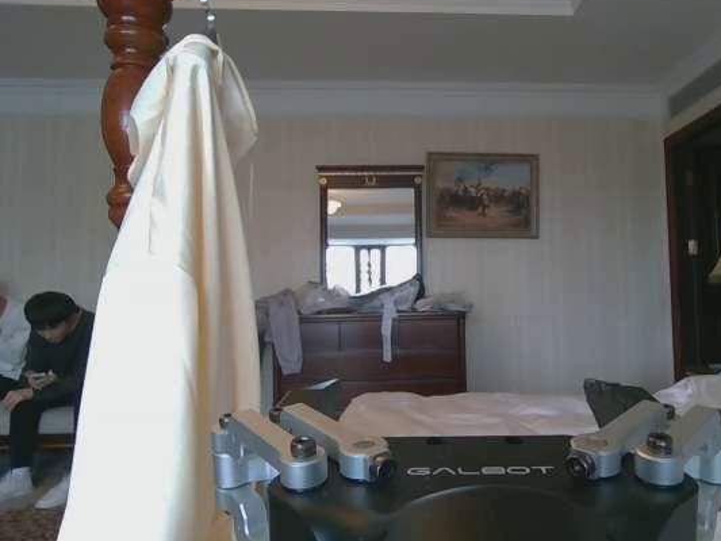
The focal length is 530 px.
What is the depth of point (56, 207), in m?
3.62
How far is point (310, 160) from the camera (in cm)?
376.2
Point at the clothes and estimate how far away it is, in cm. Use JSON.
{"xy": [171, 342], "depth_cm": 40.8}
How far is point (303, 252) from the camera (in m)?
3.71
